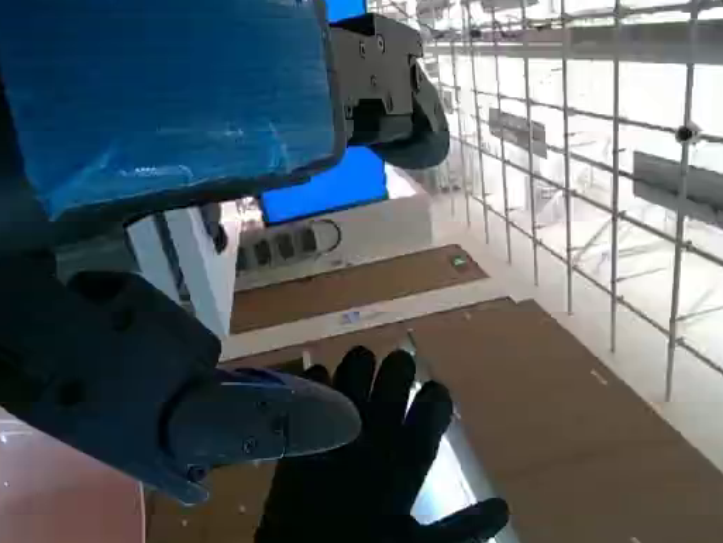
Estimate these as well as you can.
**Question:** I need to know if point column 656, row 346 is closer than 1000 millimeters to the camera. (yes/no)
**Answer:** No

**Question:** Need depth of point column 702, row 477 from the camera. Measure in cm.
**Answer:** Approx. 235.0 centimeters

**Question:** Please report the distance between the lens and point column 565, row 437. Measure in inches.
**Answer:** Approx. 103.4 inches

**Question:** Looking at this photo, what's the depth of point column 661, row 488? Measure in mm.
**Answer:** Approx. 2315 millimeters

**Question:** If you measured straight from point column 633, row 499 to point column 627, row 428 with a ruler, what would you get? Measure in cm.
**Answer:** Approx. 44.0 centimeters

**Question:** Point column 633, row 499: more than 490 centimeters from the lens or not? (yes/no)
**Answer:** No

